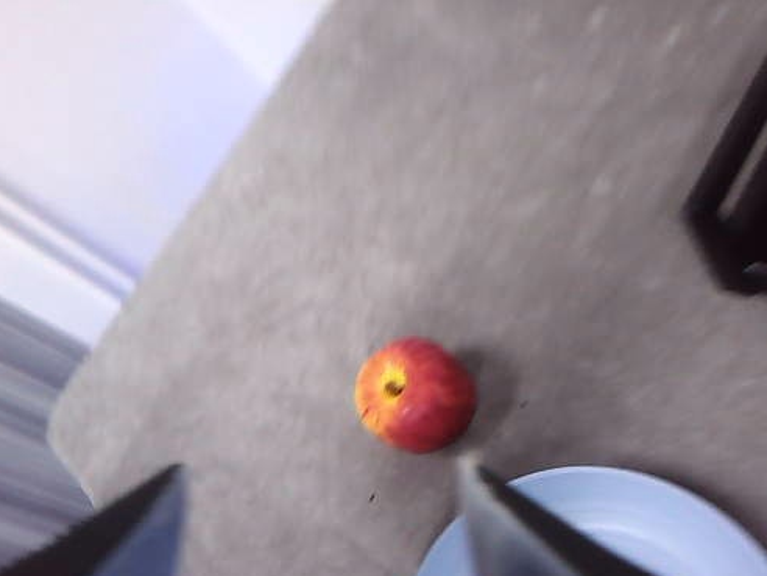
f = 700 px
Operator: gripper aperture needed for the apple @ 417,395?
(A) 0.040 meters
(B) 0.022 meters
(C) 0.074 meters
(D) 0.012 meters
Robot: C
